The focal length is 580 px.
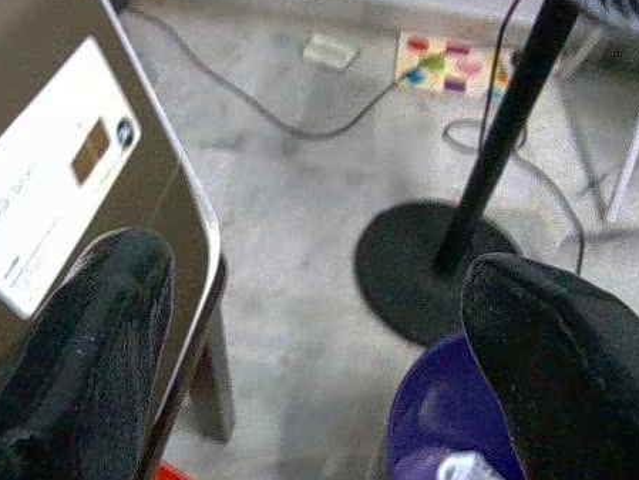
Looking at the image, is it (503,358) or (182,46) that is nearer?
(503,358)

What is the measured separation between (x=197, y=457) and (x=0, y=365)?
2.610 ft

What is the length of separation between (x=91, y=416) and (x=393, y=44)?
54.38 inches

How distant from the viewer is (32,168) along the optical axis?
0.193m

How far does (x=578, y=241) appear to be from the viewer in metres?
1.072

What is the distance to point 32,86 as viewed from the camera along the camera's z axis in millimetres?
192

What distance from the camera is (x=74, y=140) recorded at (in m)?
0.212

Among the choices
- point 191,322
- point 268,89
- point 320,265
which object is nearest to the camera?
point 191,322

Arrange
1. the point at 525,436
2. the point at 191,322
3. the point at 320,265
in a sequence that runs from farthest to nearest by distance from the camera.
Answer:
the point at 320,265
the point at 191,322
the point at 525,436

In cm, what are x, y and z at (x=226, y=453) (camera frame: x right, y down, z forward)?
(-13.0, 29.8, 80.1)

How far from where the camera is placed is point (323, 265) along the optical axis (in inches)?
38.66

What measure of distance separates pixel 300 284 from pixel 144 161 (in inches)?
27.76

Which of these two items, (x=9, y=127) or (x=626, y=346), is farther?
(x=9, y=127)

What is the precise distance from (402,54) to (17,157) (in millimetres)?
1242

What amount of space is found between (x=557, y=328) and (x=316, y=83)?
3.999 ft

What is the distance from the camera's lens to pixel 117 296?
7.3cm

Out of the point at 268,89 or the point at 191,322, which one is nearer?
the point at 191,322

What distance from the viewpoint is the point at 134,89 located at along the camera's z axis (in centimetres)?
24.9

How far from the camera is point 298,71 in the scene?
4.123 feet

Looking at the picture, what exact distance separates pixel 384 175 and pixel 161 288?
3.410 feet

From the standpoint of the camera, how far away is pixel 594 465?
6.8 centimetres

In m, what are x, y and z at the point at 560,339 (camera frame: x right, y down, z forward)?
(0.030, 0.012, 0.074)

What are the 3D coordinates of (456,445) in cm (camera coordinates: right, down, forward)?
(18.6, 28.2, 80.9)
